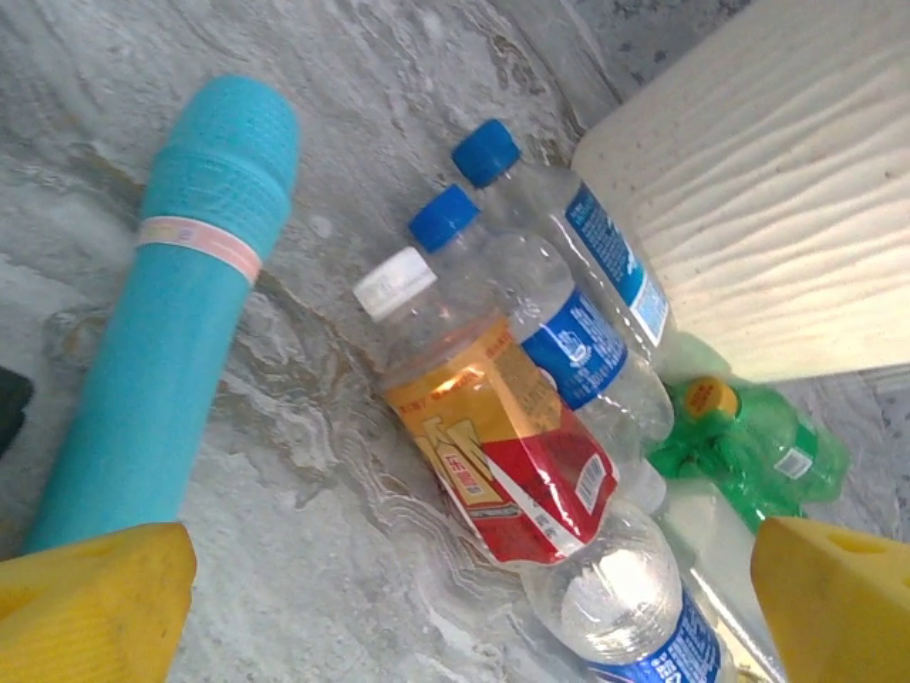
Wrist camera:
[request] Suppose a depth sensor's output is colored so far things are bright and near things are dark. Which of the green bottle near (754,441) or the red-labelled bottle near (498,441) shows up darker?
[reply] the red-labelled bottle
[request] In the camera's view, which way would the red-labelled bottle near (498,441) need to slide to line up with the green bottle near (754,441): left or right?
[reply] right
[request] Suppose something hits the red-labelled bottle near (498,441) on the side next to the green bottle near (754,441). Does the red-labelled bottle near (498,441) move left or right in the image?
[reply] left
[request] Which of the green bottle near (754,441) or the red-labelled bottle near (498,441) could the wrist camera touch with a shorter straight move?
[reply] the red-labelled bottle
